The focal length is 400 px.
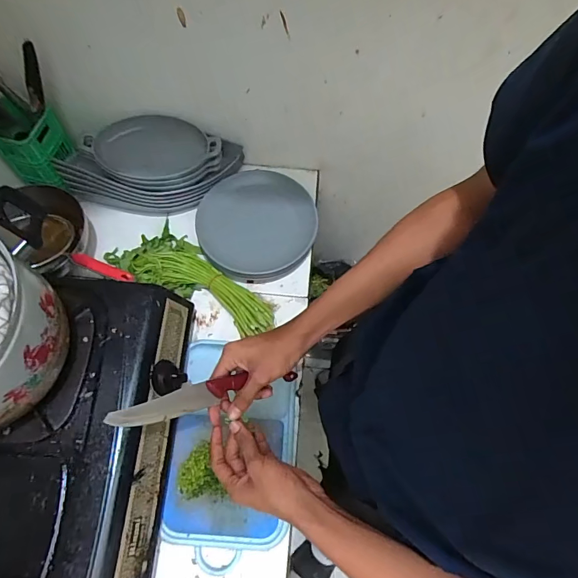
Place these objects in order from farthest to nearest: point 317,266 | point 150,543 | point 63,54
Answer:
point 317,266 > point 63,54 > point 150,543

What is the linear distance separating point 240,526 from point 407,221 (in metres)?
0.488

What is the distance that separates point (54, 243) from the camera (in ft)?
2.410

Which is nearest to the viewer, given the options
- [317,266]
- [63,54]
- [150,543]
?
[150,543]

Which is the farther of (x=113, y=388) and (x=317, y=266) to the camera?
(x=317, y=266)

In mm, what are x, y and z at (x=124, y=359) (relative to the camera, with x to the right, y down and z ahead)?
(-239, 103, 582)

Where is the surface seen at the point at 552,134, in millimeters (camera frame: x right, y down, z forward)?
(162, -95, 255)

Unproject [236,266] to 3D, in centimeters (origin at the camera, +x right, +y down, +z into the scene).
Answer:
(-9.7, -4.1, 74.0)

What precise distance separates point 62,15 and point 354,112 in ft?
1.598

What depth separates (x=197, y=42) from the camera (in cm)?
68.5

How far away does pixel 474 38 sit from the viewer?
0.593 metres

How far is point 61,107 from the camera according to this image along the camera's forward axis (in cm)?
81.2

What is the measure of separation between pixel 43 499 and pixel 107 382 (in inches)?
6.22

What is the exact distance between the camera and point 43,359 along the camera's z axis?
473 millimetres

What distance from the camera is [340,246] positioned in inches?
44.26

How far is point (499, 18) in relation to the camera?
568 mm

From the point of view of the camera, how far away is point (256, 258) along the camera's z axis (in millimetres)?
749

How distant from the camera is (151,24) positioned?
0.631 meters

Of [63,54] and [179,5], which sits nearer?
[179,5]

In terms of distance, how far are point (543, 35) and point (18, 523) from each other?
0.949 meters

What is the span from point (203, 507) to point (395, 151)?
73.8 centimetres

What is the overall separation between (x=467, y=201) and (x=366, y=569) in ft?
1.204

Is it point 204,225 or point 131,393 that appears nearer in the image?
point 131,393
